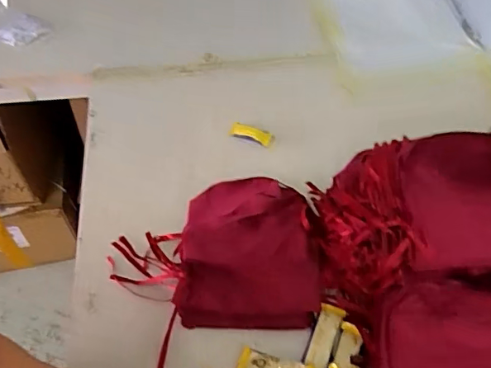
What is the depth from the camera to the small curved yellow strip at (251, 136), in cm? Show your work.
Opposite edges: (231, 127), (273, 141)
Actual size across the line of sight ≈ 6.7 cm
Size in the image = √((273 - 231)² + (141 - 127)²) = 44 px
Focal length ≈ 490 px
Depth = focal length × actual size / size in the image = 490 × 6.7 / 44 = 74.6 cm
